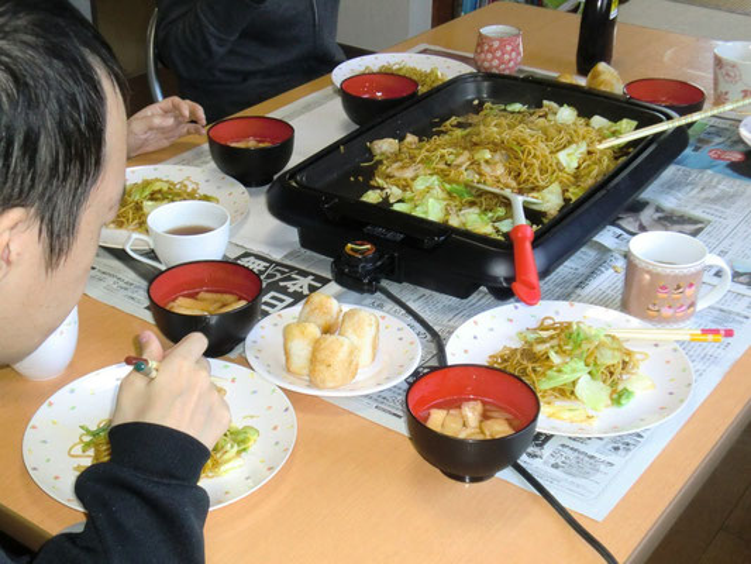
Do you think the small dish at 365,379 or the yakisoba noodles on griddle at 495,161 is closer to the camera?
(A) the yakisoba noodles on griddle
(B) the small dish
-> (B) the small dish
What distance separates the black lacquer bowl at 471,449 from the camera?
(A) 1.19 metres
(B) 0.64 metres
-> (A) 1.19 metres
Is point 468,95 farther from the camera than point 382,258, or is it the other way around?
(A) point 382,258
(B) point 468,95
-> (B) point 468,95
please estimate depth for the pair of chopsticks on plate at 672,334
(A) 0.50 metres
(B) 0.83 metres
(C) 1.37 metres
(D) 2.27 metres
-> (C) 1.37 metres
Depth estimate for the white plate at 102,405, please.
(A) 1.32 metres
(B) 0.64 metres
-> (A) 1.32 metres
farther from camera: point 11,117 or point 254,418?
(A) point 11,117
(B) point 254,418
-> (B) point 254,418
